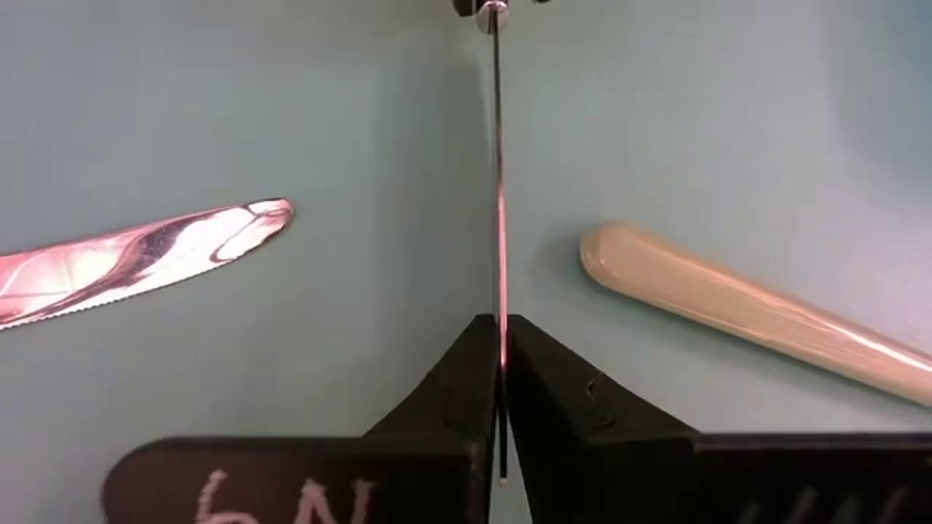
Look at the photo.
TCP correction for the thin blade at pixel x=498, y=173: Left: 0.001 m and up: 0.033 m.
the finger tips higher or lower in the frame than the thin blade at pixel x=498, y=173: Lower.
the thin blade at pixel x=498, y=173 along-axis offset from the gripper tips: 0.028 m.
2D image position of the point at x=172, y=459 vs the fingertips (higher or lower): Lower.
